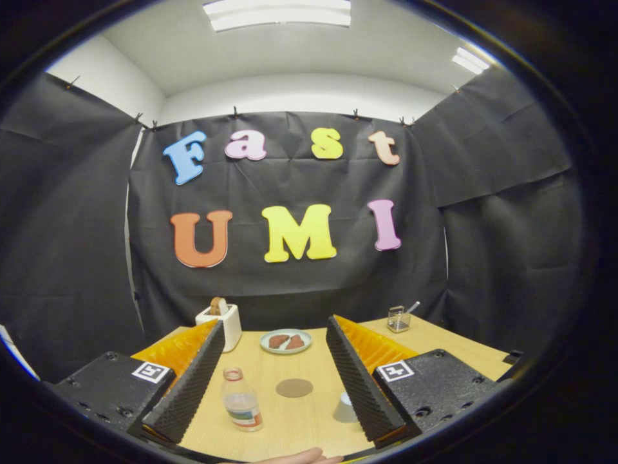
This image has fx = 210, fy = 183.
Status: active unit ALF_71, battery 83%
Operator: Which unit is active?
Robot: ALF_71
Operator: In three-dimensional space, how far apart are the surface at 264,199 and the plate at pixel 286,341 in centimeters? Roughly is fine. Number only.
Robot: 74
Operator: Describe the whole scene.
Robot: A wide fisheye view shows a light wooden table between two dark and orange gripper jaws, with a bottle, a round brown mat, a plate of brown food-like pieces, a white toaster with bread and a small wire holder. Black curtains surround the table, and colorful letters on the back one spell "Fast UMI". Part of a hand shows at the bottom edge.
Operator: Measure how far the round brown coaster at pixel 294,388 and the surface at 406,269 are from each other. Measure in centimeters. Roughly is fine. Number only.
Robot: 90
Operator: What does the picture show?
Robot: It shows a gripper's view of a table with a toaster, a plate, a bottle and other small items in front of a black curtain with colorful letters.
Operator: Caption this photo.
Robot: A two-jawed gripper faces a wooden table set with a few items, below colorful letters on a black curtain.
Operator: How far is the white toaster at pixel 232,327 from where the picture was taken in centimeters? Roughly is fine. Number only.
Robot: 66
